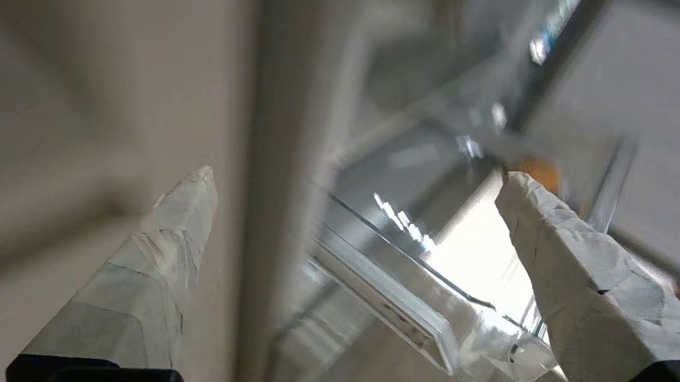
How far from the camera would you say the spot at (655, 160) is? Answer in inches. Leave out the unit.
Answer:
22.3
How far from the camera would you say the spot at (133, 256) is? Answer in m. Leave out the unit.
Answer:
0.090
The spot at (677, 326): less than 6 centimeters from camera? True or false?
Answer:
false
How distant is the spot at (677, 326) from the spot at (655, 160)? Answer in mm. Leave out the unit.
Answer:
622
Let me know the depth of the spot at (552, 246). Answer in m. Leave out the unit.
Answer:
0.104
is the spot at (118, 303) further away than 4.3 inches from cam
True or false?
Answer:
false
